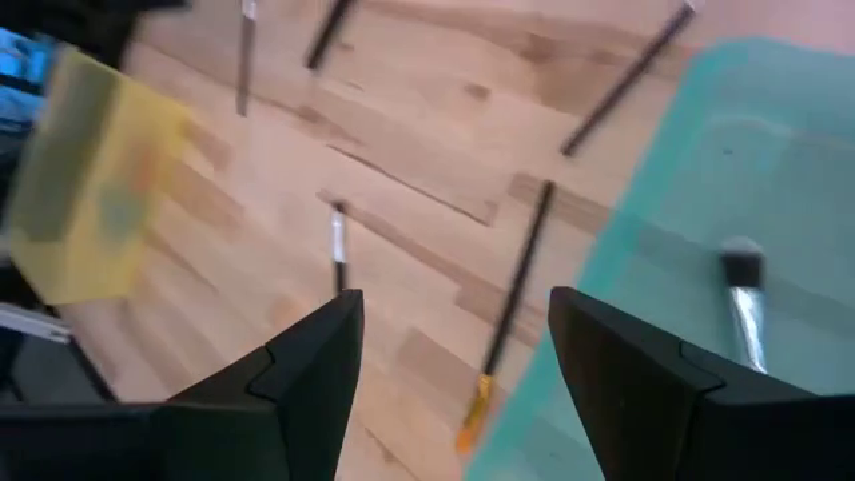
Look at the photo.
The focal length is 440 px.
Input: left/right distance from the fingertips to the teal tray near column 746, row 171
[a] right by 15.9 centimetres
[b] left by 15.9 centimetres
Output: a
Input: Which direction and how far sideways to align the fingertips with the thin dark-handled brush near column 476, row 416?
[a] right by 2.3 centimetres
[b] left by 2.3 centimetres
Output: a
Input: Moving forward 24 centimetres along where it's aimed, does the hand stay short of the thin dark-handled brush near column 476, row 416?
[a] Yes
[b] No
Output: b
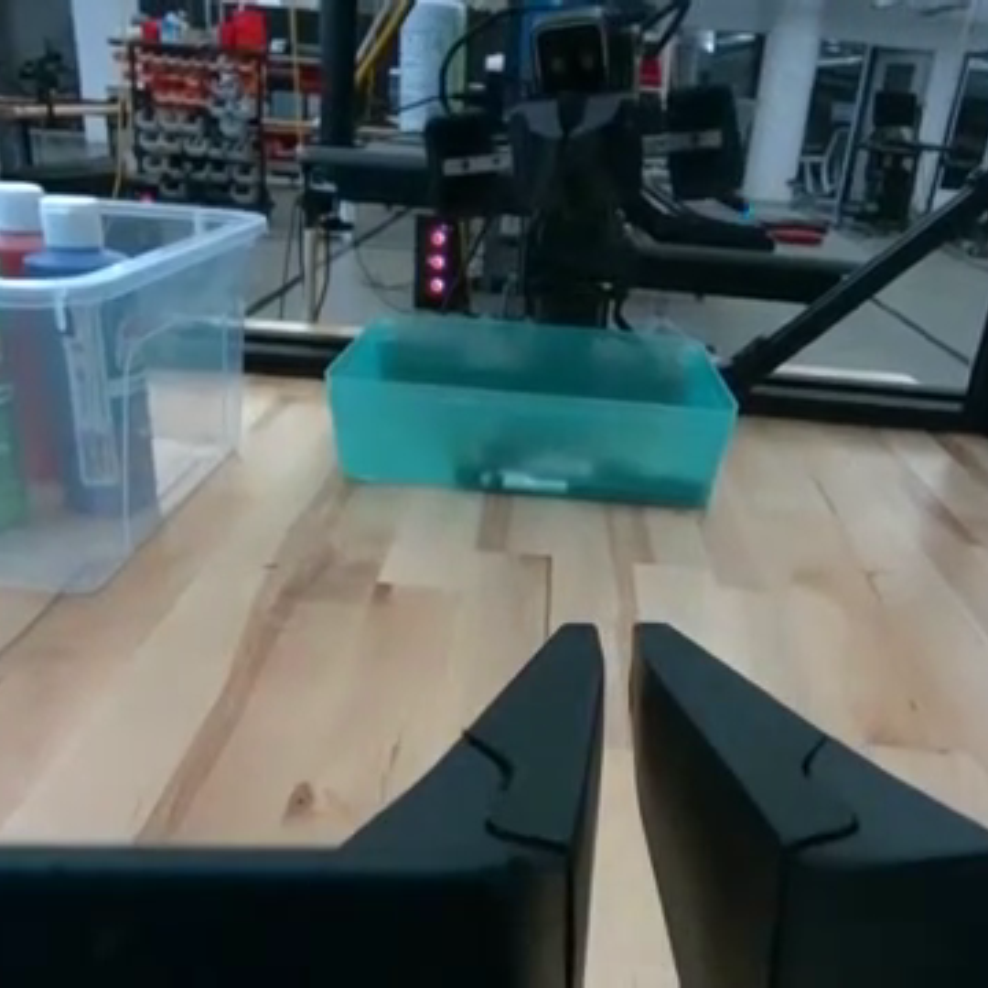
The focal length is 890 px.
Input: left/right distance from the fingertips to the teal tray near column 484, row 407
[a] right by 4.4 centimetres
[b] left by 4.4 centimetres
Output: b
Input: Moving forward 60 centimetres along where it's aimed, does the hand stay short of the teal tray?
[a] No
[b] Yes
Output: a
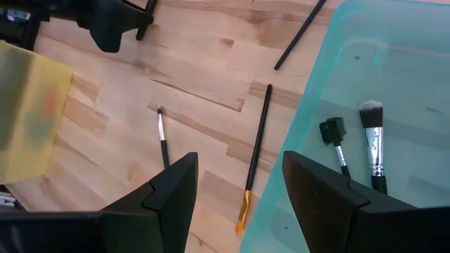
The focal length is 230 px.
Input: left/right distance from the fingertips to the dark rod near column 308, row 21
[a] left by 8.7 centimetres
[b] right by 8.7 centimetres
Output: b
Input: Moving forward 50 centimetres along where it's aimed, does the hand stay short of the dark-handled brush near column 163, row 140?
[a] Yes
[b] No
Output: b
